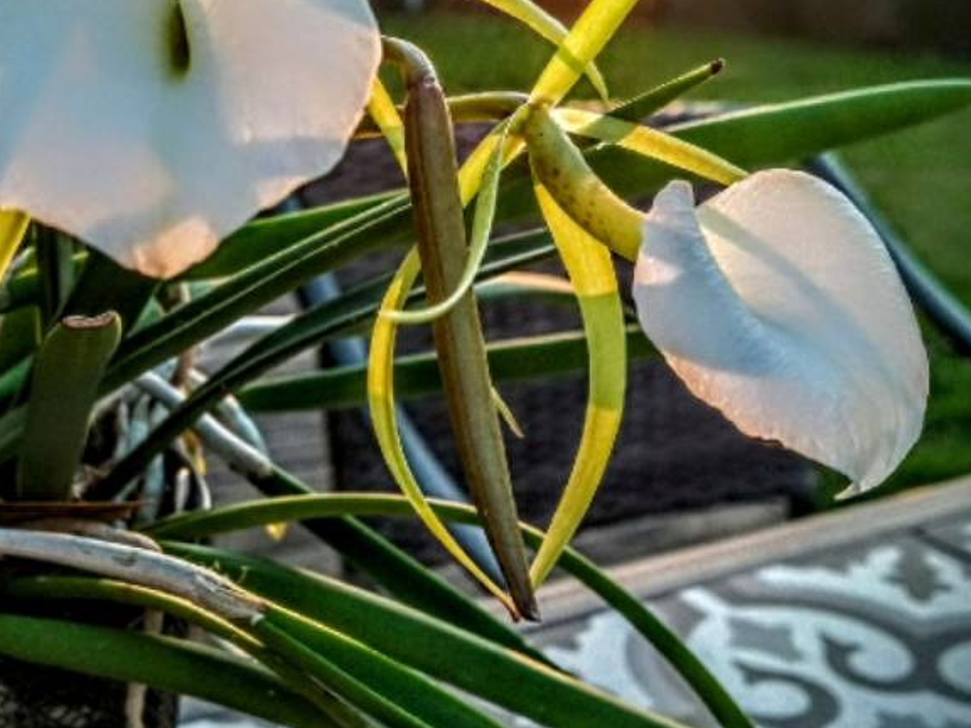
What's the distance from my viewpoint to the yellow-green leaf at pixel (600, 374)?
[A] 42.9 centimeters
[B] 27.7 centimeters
B
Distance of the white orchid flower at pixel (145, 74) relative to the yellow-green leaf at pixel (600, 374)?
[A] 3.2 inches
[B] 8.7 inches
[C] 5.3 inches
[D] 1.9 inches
A
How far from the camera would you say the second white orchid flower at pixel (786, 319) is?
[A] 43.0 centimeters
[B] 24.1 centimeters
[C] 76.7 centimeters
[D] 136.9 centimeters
B
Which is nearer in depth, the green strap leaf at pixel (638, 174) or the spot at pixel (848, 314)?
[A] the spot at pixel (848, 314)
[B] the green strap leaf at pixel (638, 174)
A
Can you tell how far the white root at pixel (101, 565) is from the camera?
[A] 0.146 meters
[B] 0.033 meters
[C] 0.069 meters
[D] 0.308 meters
D
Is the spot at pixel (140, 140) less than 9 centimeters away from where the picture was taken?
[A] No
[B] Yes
A
